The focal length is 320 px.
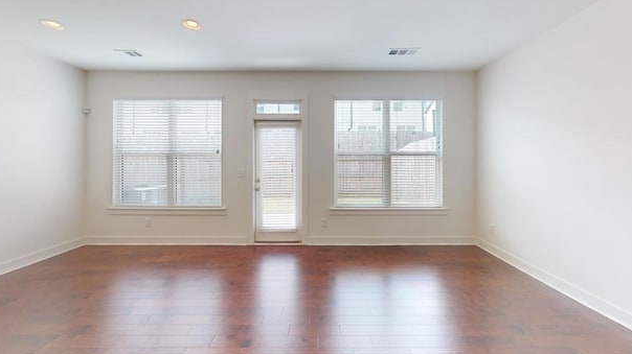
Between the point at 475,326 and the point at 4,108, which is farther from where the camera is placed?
the point at 4,108

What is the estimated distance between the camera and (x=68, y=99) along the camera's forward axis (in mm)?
4620

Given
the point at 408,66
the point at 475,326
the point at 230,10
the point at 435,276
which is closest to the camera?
the point at 475,326

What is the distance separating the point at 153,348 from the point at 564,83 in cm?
428

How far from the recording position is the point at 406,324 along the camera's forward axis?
2470mm

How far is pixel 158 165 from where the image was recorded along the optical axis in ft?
16.5

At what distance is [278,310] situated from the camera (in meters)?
2.70

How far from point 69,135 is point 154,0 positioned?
3.01 m

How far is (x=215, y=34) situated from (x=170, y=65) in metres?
1.45

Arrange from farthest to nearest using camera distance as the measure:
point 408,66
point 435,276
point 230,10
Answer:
point 408,66 > point 435,276 > point 230,10

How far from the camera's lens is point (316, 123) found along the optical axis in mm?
4907

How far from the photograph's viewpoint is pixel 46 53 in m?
4.13

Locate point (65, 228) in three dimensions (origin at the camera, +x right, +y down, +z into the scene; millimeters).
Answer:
(-3628, 743, 4629)

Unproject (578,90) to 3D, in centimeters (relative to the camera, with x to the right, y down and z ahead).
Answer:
(249, -82, 295)

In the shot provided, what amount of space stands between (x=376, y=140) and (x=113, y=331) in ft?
13.0

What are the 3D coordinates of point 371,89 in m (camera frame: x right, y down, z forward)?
(0.87, -1.36, 4.87)

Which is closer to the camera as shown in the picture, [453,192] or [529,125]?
[529,125]

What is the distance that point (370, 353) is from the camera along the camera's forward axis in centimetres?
208

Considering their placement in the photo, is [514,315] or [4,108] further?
[4,108]

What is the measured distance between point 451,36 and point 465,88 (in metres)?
1.58

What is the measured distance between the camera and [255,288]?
3200 mm

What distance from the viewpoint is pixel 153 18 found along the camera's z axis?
3.12m

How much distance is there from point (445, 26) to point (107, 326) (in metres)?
4.10
